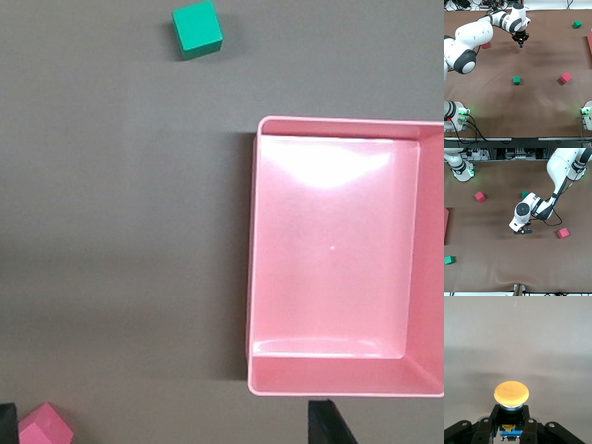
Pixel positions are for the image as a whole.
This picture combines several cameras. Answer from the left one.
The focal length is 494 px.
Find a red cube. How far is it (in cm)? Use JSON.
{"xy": [42, 442], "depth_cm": 60.8}
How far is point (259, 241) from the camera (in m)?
0.659
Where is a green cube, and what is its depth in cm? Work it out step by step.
Position in the image: (196, 29)
Edge pixels: (190, 5), (205, 55)
Size in pixels = sqrt((205 - 190)^2 + (55 - 5)^2) = 52 px
True size: about 6.0 cm
Distance from the camera = focal length * true size / size in pixels = 494 * 6.0 / 52 = 57.0 cm
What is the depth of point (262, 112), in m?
0.641
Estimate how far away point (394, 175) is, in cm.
65.2
